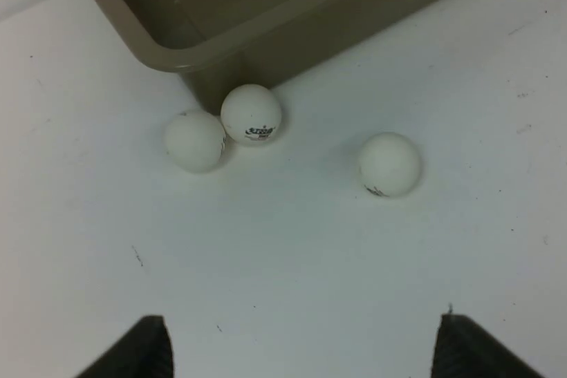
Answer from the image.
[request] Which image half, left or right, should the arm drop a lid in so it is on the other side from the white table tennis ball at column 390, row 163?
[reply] left
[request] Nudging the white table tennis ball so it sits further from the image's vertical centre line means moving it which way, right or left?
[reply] right
